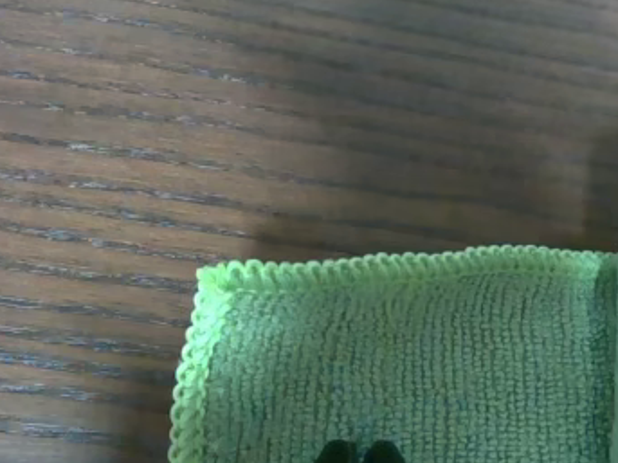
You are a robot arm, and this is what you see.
Report the depth value at pixel [181, 438]. approx. 96 mm
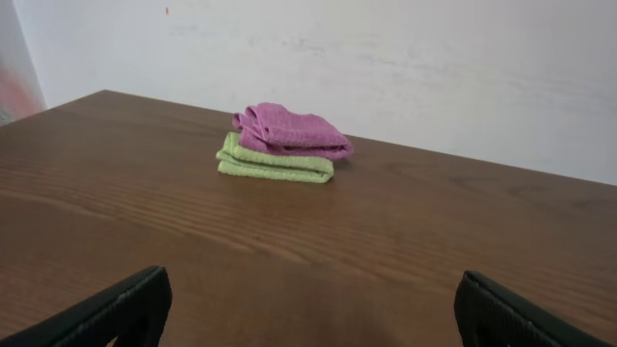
Report the depth value at pixel [15, 115]. approx. 704 mm
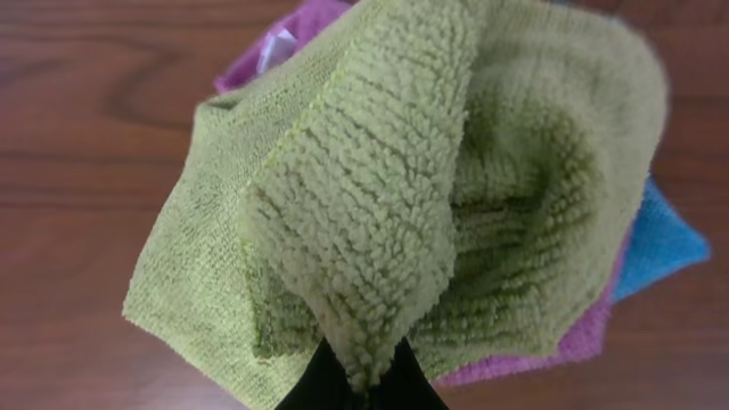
Report the depth value at pixel [721, 268]. approx. 186 mm
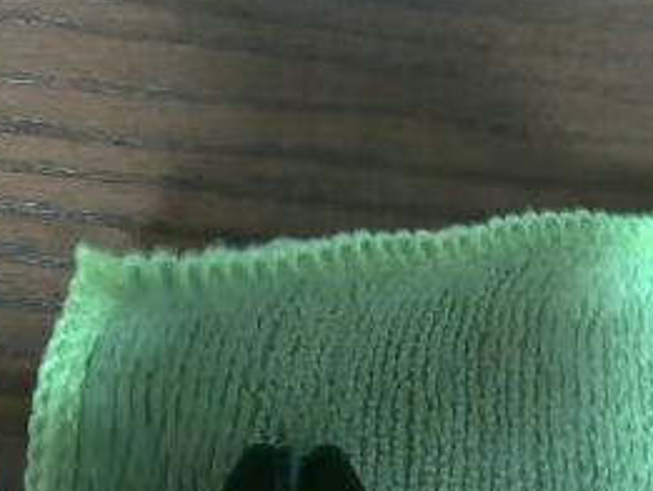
Report the depth value at pixel [366, 326]. approx. 104 mm
